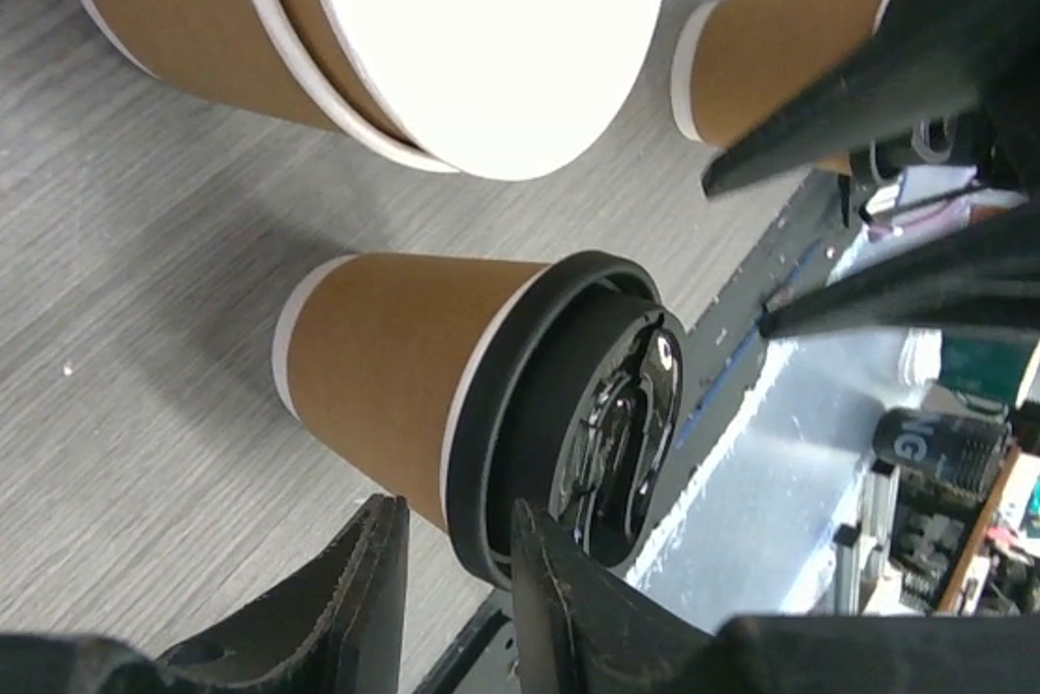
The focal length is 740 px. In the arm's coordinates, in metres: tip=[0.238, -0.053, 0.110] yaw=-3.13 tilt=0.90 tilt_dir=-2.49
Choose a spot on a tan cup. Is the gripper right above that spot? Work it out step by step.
Tan cup: at (752, 49)
Spot straight below the gripper: (211, 394)
Offset right in the image ≈ 0.238 m
Offset up in the image ≈ 0.105 m
Image right, in the arm's axes = (cos(yaw), sin(yaw)) = (cos(-3.13), sin(-3.13)) = (-1.000, -0.012)
Image up, in the arm's axes = (-sin(yaw), cos(yaw)) = (0.012, -1.000)
Move = offset right × image right + offset up × image up = 0.238 × (-1.000, -0.012) + 0.105 × (0.012, -1.000) = (-0.237, -0.108) m
New position = tip + move = (0.238, -0.053) + (-0.237, -0.108) = (0.001, -0.161) m
Length of the move = √((-0.237)² + (-0.108)²) = 0.260 m
Lined up (within 0.02 m)? 0.260 ≥ 0.02, so no
